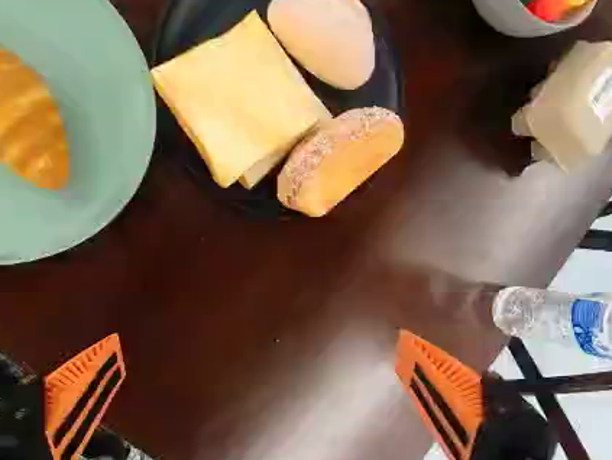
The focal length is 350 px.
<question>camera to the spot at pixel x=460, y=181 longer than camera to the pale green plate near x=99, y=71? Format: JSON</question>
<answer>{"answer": true}</answer>
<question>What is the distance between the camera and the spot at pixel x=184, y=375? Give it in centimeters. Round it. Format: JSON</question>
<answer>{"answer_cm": 32}</answer>
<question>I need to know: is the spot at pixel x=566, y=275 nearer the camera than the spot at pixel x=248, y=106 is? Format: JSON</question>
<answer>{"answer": false}</answer>
